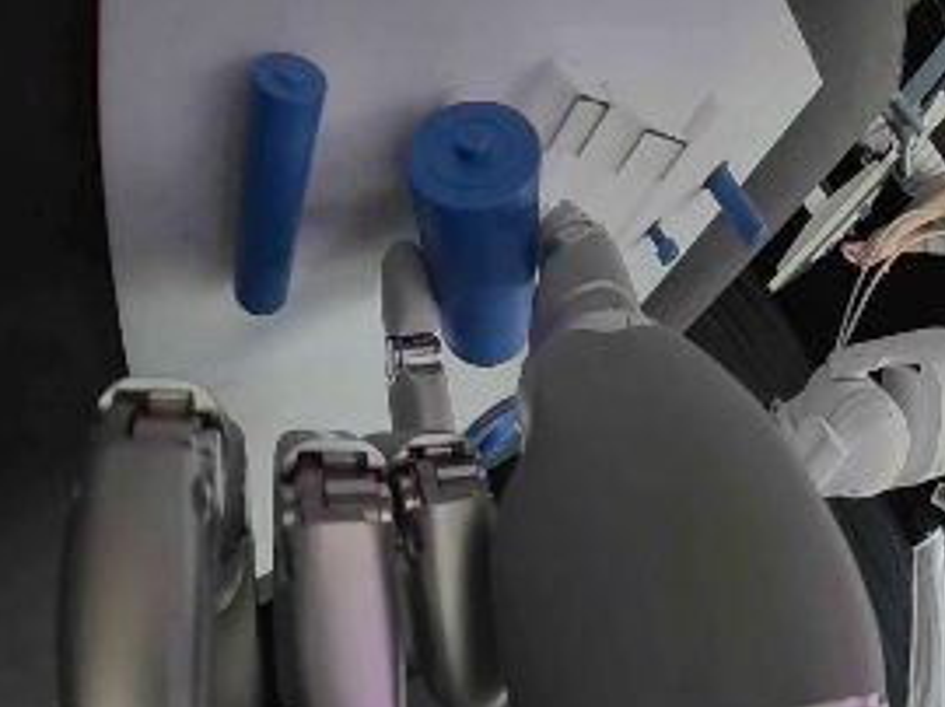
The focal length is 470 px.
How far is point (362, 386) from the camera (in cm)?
19.2
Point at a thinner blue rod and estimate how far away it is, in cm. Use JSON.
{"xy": [271, 173], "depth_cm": 7.8}
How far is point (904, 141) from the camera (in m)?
0.95
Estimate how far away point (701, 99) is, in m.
0.19
